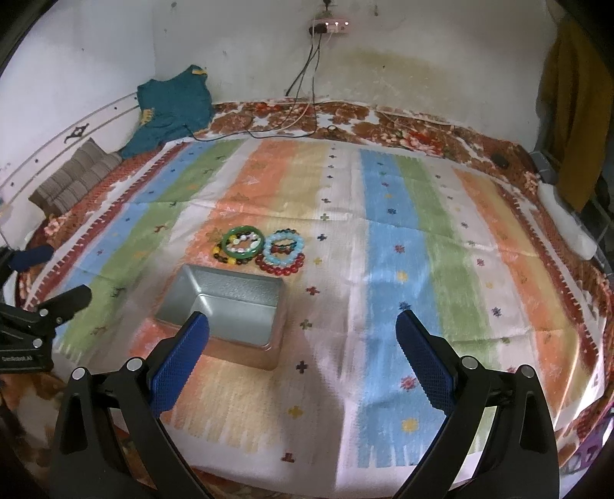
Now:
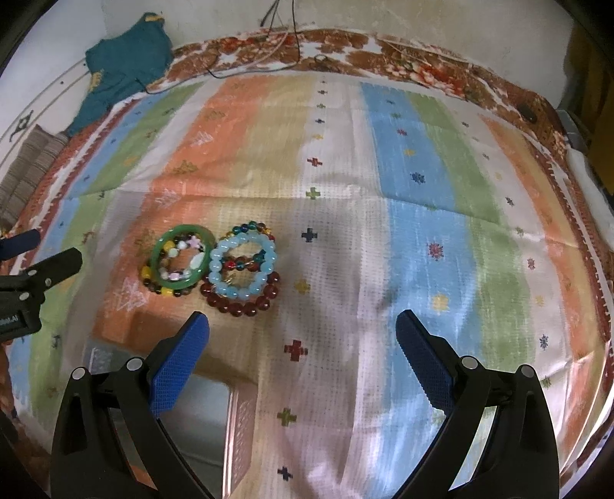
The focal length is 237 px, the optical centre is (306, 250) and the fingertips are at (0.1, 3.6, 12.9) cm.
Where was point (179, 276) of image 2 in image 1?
[243, 250]
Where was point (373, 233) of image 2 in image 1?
[359, 237]
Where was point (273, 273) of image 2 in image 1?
[301, 253]
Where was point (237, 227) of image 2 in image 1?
[279, 230]
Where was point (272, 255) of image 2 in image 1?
[301, 244]
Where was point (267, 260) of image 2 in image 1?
[298, 246]
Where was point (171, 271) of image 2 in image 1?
[237, 248]
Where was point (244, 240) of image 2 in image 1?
[283, 236]
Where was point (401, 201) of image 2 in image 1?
[377, 222]
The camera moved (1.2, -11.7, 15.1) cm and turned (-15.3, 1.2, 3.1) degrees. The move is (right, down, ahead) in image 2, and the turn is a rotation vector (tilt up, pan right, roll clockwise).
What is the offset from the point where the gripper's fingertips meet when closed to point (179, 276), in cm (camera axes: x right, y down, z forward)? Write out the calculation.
In image 1: (243, 250)
Lens distortion: noticeable, but triangulation still works here
Corrected for the turn = (243, 250) rotated by (15.3, -1.2, -3.1) degrees = (234, 189)
Disparity in y = 189 - 276 = -87 px
Pixels from centre = 189 - 250 = -61 px
Depth = (focal length * move down - pixels from centre * move ahead) / disparity = (237 * (-11.7) - (-61) * 15.1) / (-87) = (-2772.9 - (-921.1)) / (-87) = -1851.8 / (-87) = 21.3 cm
Right of the camera ≈ -12.8 cm
Down from the camera ≈ 2.6 cm
Offset = (right, down, depth) - fingertips = (-12.8, 2.6, 21.3) - (0.1, 3.6, 12.9) = (-12.9, -1.0, 8.4) cm
If I closed now, would that point be between the fingertips? no
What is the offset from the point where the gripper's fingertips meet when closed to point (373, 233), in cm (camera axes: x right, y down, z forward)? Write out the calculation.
In image 1: (359, 237)
Lens distortion: small
Corrected for the turn = (359, 237) rotated by (15.3, -1.2, -3.1) degrees = (354, 168)
Disparity in y = 168 - 233 = -65 px
Pixels from centre = 168 - 250 = -82 px
Depth = (focal length * move down - pixels from centre * move ahead) / disparity = (237 * (-11.7) - (-82) * 15.1) / (-65) = (-2772.9 - (-1238.2)) / (-65) = -1534.7 / (-65) = 23.6 cm
Right of the camera ≈ 6.8 cm
Down from the camera ≈ -1.7 cm
Offset = (right, down, depth) - fingertips = (6.8, -1.7, 23.6) - (0.1, 3.6, 12.9) = (6.7, -5.3, 10.7) cm
If I closed now, would that point be between the fingertips? no
